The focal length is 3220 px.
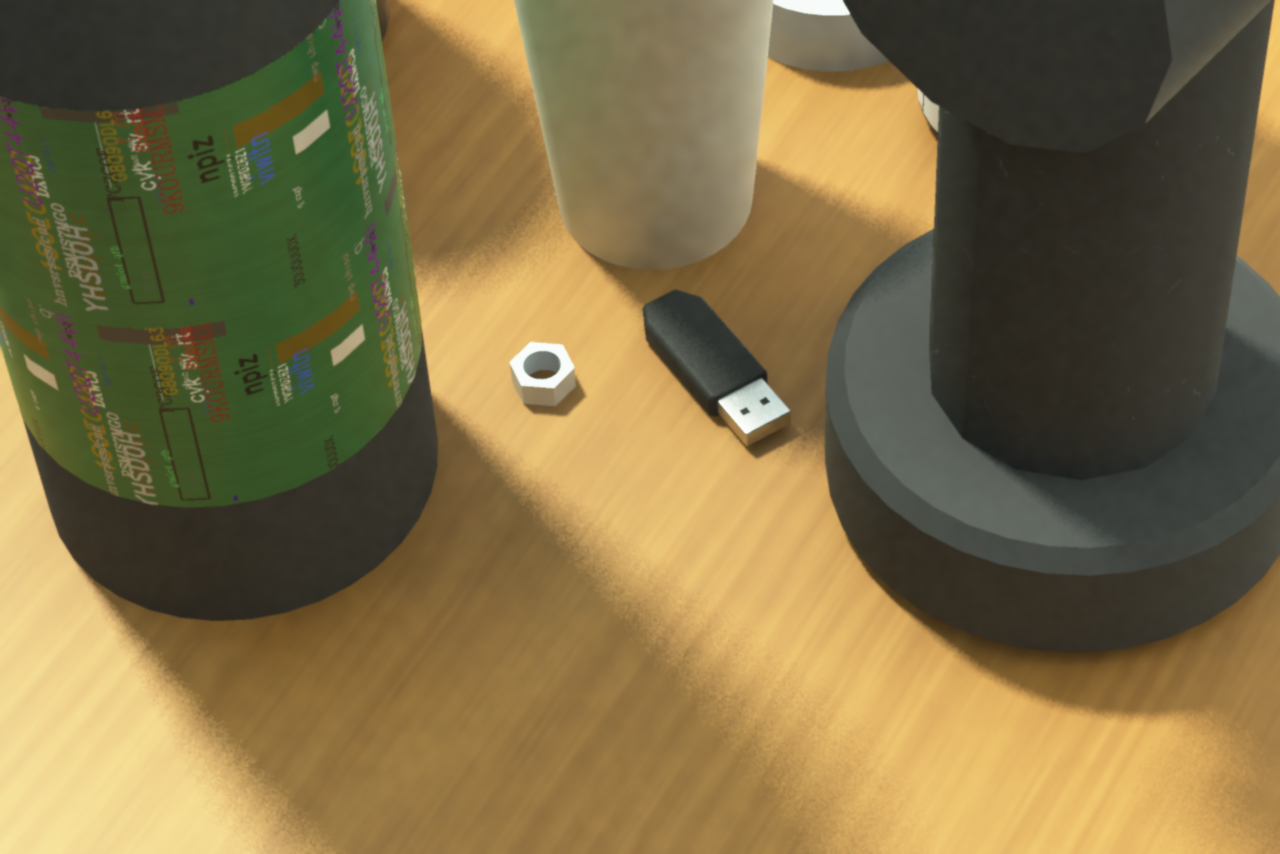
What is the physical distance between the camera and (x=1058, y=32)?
549 millimetres

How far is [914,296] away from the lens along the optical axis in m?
0.699

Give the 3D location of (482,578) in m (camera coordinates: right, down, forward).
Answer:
(-0.034, 0.033, 0.700)

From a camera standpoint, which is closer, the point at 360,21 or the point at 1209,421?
the point at 360,21

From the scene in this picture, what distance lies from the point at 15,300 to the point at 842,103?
23.8 cm

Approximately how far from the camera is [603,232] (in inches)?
29.45

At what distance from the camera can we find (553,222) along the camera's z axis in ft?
2.513

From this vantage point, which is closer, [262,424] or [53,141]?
[53,141]

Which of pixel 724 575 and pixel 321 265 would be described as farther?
pixel 724 575

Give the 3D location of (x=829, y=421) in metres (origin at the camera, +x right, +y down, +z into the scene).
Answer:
(0.040, -0.001, 0.688)

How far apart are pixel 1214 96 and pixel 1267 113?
0.645 feet

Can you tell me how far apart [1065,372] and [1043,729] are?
7.9cm

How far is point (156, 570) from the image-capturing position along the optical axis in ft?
2.246

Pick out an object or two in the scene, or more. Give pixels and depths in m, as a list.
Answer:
- nut (542, 361): 0.734 m

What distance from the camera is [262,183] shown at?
0.600 metres

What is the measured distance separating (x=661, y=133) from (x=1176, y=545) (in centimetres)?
14.9

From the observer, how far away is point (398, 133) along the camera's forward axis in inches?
30.98

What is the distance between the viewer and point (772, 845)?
653 mm
